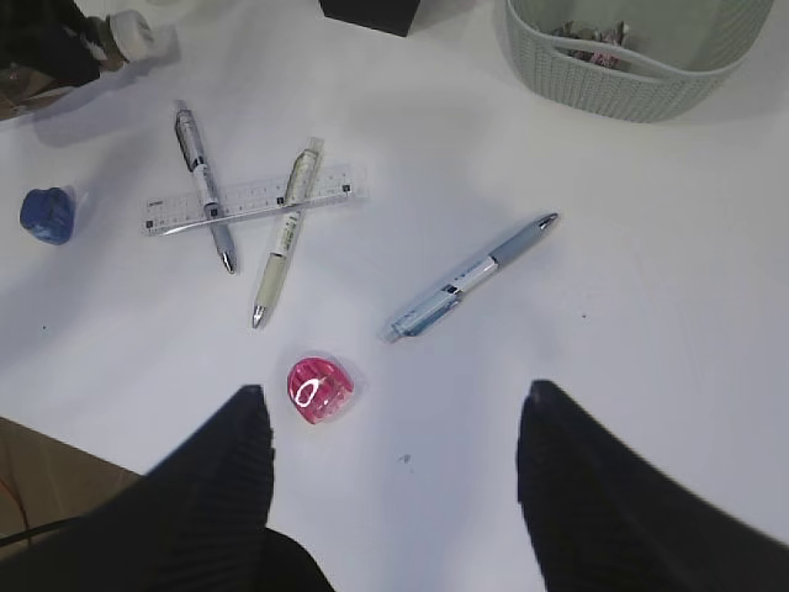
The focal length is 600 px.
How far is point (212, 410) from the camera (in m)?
0.43
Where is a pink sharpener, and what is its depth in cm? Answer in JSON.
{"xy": [321, 390], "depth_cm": 40.2}
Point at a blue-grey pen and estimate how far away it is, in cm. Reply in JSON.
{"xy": [470, 278], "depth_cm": 41.4}
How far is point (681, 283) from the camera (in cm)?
40.4
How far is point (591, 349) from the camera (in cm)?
40.2
